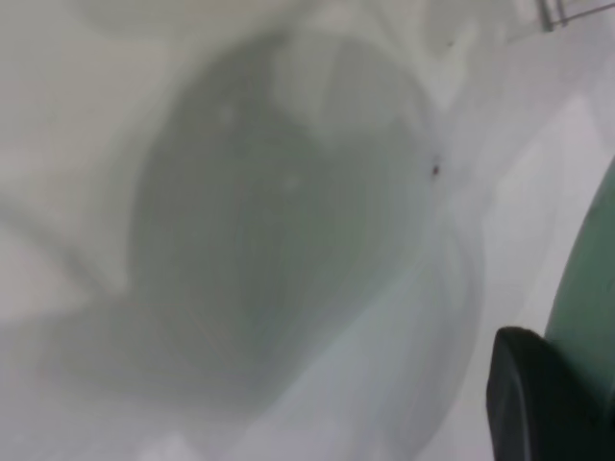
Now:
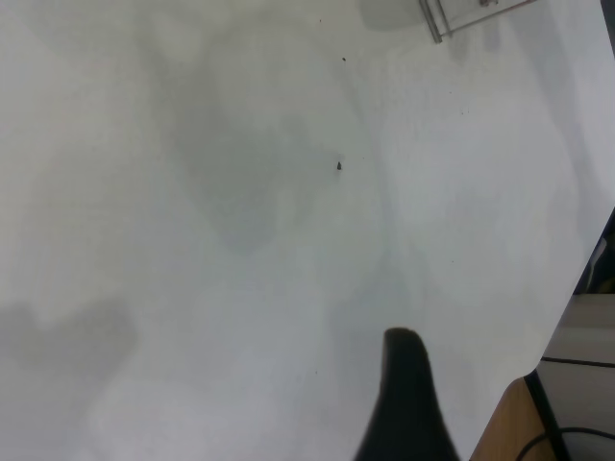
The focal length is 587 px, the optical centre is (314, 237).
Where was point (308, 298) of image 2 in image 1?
[394, 322]
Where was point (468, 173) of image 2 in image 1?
[567, 182]
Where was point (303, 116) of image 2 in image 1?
[400, 109]
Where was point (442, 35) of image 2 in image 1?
[555, 22]
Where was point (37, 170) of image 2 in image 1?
[105, 162]
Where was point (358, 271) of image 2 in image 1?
[448, 291]
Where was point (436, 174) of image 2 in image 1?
[534, 182]
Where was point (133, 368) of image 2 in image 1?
[199, 403]
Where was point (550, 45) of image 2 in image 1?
out of view
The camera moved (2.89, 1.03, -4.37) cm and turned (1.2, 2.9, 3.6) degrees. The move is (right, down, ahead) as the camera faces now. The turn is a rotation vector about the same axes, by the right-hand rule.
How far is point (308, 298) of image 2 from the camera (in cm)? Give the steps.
In image 1: (394, 322)
Lens distortion: small
Corrected for the turn = (394, 322) rotated by (-1.2, -2.9, -3.6) degrees = (370, 330)
Disparity in x = 370 - 308 = 62 px
Pixels from centre = 370 - 314 = 56 px
Depth = (focal length × move right - pixels from centre × move ahead) / disparity = (587 × 2.89 - 56 × (-4.37)) / 62 = (1696.43 - (-244.72)) / 62 = 1941.15 / 62 = 31.3 cm
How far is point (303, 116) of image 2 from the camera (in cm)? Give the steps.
In image 1: (400, 109)
Lens distortion: small
Corrected for the turn = (400, 109) rotated by (-1.2, -2.9, -3.6) degrees = (362, 118)
Disparity in x = 362 - 303 = 59 px
Pixels from centre = 362 - 314 = 48 px
Depth = (focal length × move right - pixels from centre × move ahead) / disparity = (587 × 2.89 - 48 × (-4.37)) / 59 = (1696.43 - (-209.76)) / 59 = 1906.19 / 59 = 32.3 cm
